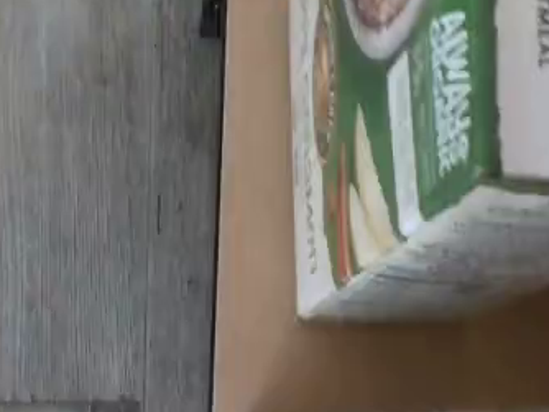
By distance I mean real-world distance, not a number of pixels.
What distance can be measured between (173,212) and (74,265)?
1.95 inches

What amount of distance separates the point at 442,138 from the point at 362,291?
106mm

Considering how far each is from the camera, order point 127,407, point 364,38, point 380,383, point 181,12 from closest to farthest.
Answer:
point 364,38
point 380,383
point 127,407
point 181,12

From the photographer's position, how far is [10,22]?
1.533 ft

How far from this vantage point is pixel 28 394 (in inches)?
16.73

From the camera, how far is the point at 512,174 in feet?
0.557

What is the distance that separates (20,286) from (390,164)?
258mm

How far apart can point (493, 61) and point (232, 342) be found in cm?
20.8

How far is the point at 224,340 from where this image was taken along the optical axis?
1.186ft

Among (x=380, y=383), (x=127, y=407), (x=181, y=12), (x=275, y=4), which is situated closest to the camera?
(x=380, y=383)

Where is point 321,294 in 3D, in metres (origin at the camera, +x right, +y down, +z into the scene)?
(0.015, 0.028, 0.314)

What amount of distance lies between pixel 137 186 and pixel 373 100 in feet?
0.764

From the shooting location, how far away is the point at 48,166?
452 mm

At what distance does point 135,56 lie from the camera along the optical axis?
1.538ft

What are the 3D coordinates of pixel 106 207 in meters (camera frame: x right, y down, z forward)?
(-0.076, 0.001, 0.450)

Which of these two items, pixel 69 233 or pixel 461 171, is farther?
pixel 69 233

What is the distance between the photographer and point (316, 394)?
0.357 m

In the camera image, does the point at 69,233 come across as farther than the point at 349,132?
Yes

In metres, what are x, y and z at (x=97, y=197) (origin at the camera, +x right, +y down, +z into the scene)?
(-0.079, -0.003, 0.450)

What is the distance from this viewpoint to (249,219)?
373 millimetres

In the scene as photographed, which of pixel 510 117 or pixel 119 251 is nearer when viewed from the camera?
pixel 510 117

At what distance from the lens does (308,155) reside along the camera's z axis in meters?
0.329

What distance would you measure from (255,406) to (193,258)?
0.108 metres
